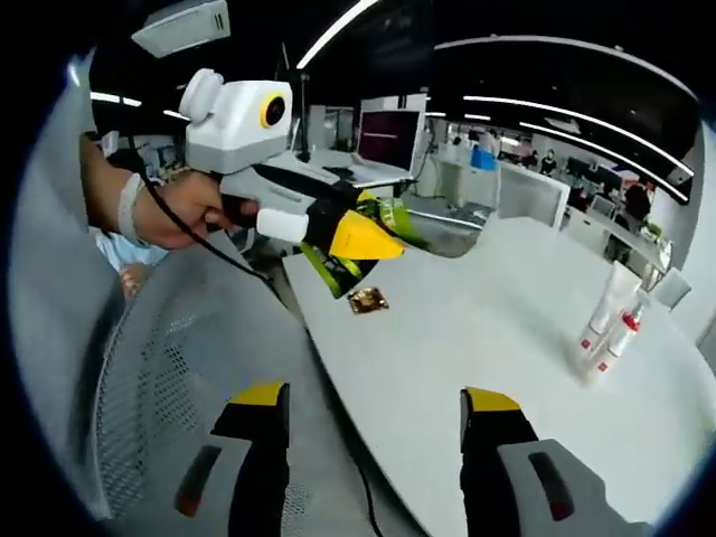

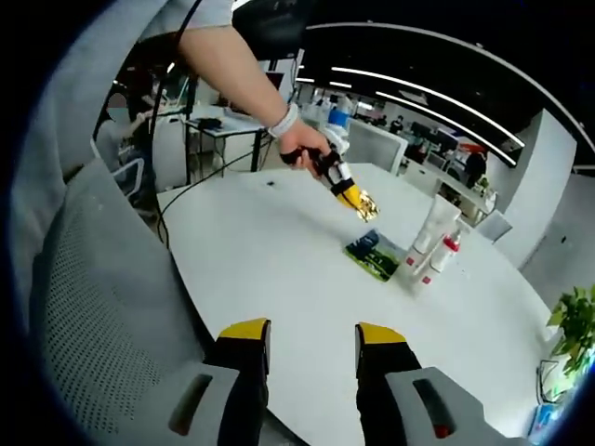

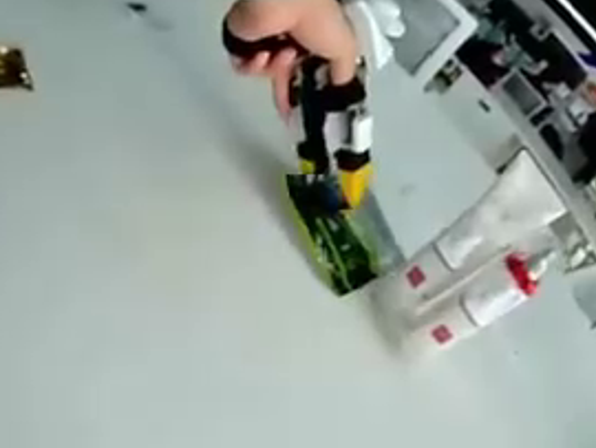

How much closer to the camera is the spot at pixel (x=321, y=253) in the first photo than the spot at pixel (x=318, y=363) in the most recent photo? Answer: 149 millimeters.
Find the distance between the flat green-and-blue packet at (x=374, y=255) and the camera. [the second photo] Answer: 412 millimeters.
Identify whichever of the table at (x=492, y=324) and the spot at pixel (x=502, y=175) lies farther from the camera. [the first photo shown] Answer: The spot at pixel (x=502, y=175).
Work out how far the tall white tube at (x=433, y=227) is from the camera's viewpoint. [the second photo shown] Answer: 322 millimeters.
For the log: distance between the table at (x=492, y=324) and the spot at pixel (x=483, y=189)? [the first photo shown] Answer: 2734 millimeters.
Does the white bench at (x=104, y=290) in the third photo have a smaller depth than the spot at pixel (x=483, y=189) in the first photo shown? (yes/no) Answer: Yes.
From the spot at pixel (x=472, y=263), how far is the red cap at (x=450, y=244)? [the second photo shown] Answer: 399 millimeters.
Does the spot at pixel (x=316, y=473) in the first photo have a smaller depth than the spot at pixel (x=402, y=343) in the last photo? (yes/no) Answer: Yes.
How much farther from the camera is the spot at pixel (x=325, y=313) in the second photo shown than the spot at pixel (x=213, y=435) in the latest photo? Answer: 43 millimeters.
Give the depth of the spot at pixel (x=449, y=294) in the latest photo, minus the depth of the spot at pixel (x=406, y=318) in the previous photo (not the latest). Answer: 66 millimeters.
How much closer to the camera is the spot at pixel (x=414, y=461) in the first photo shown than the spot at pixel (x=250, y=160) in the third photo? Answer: 235 millimeters.
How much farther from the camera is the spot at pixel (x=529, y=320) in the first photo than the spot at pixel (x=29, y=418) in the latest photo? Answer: 194 millimeters.
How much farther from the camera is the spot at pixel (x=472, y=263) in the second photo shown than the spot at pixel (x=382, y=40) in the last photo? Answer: 151 millimeters.
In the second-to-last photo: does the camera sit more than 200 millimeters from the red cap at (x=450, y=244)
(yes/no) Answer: Yes.
